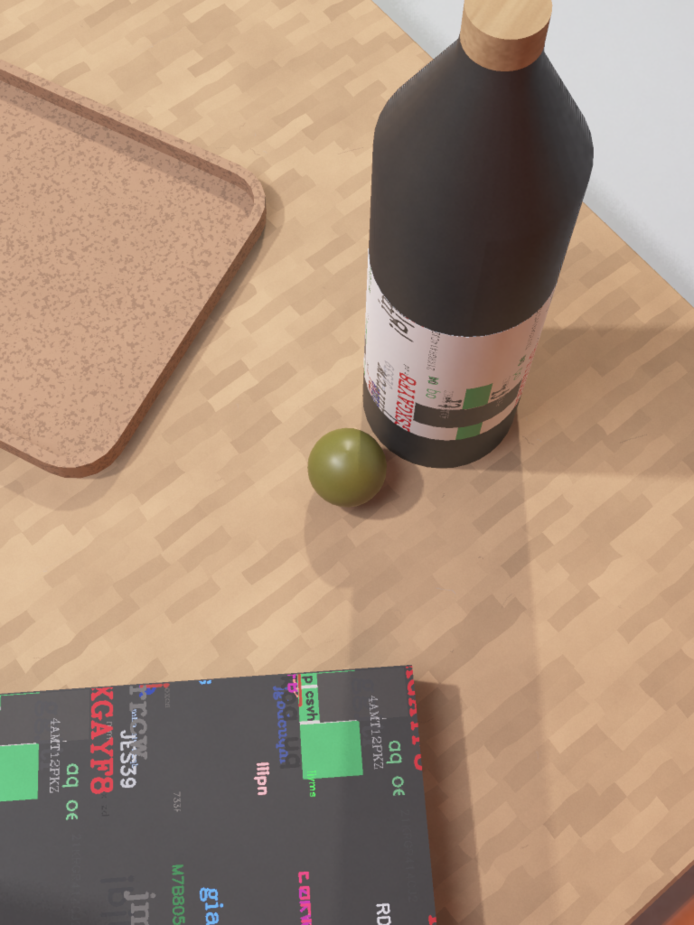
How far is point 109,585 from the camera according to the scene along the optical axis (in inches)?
26.12

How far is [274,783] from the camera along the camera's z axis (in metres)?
0.590

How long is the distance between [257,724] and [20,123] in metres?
0.414

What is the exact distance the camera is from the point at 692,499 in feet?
2.246

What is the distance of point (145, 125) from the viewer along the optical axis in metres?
0.759

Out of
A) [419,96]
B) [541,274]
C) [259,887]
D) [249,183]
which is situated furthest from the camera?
[249,183]

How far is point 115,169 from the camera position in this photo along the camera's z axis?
76.2 centimetres

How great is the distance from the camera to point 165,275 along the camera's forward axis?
0.733 meters

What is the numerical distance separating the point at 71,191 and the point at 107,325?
0.317 feet

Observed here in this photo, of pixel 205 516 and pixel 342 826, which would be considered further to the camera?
pixel 205 516

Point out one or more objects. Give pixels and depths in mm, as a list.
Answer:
- bottle (468,234): 474 mm

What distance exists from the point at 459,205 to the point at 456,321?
7.7cm

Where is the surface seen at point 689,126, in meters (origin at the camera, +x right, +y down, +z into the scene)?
(0.467, -0.458, 1.685)

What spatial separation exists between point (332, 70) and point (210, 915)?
1.693ft

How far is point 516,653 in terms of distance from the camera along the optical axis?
2.135 ft

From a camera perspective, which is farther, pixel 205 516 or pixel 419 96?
pixel 205 516

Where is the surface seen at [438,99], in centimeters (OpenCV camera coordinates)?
(3.4, -13.3, 45.2)

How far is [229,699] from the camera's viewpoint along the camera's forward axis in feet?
1.987
